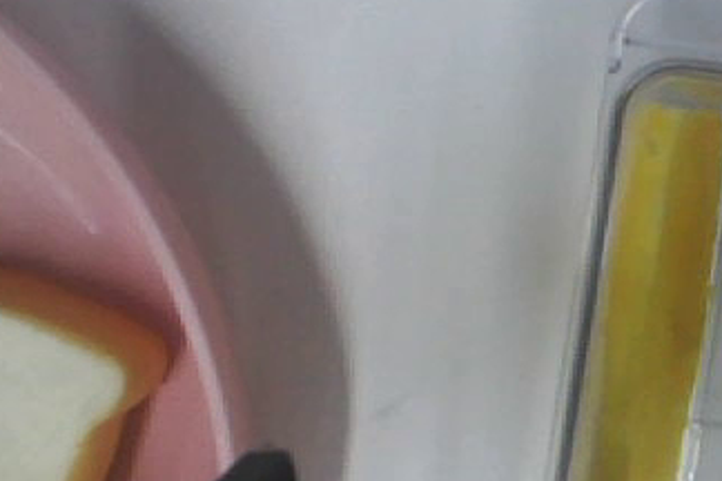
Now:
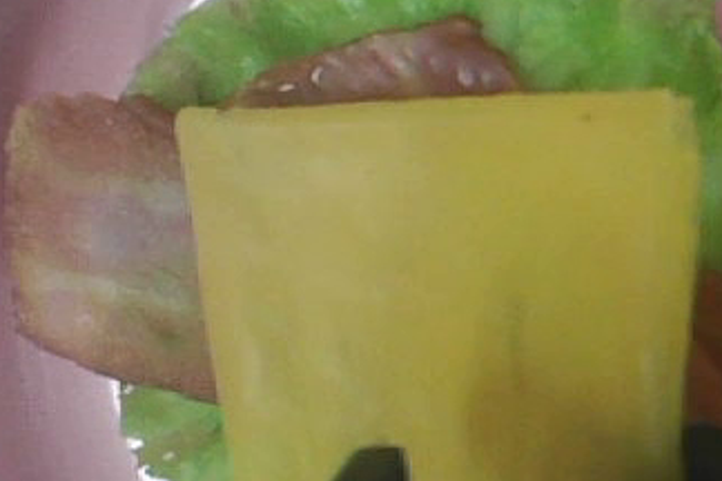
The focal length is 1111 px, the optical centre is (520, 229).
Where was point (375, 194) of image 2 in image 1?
out of view
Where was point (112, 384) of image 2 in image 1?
out of view
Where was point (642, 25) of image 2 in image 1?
out of view
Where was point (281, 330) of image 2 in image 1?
out of view
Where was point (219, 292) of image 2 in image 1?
out of view
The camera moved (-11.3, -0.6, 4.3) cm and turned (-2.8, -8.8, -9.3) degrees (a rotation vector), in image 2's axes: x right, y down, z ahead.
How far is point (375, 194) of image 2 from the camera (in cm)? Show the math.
Same point in image 1: out of view, so can't triangulate
Depth ~ 13.0 cm
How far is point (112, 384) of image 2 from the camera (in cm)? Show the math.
Same point in image 1: out of view, so can't triangulate
Depth ~ 19.1 cm
